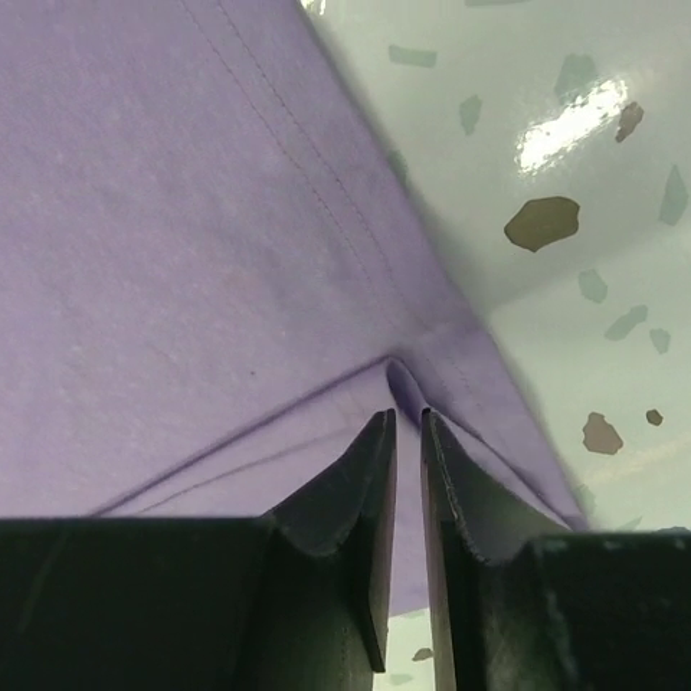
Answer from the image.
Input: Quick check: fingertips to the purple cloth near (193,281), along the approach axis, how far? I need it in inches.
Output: 1.4 inches.
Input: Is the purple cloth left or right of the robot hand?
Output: Left.
